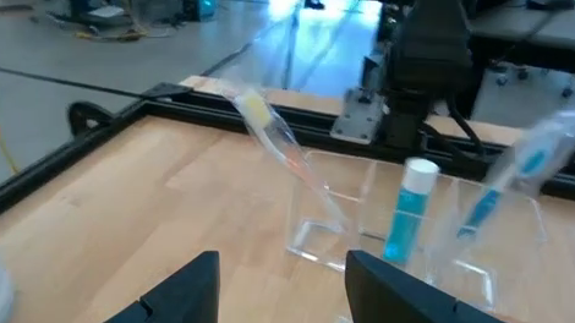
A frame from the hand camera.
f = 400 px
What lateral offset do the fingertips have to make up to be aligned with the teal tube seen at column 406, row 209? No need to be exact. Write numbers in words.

twelve centimetres to the right

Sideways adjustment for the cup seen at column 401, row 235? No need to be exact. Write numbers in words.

twelve centimetres to the right

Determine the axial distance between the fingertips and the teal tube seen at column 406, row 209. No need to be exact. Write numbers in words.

twenty centimetres

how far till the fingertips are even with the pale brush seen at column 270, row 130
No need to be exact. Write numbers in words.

nineteen centimetres

